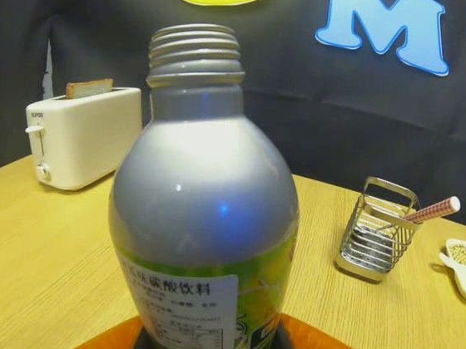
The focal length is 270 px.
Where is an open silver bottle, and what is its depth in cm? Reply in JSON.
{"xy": [204, 192], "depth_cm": 6.7}
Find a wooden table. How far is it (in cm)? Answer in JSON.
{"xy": [12, 267], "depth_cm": 25.5}
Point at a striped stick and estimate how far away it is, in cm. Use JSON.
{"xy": [431, 211], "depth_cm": 18.2}
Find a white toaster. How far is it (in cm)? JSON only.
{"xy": [83, 139], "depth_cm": 37.3}
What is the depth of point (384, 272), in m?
0.249
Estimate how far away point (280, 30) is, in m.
0.451
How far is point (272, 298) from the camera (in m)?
0.090
